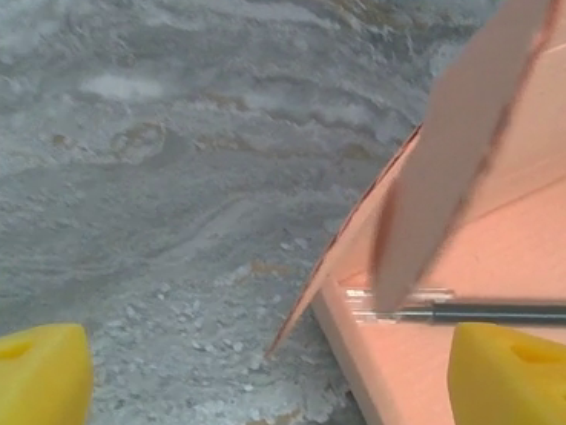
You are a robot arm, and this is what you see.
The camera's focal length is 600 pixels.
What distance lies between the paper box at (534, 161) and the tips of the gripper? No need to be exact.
roughly 13 cm
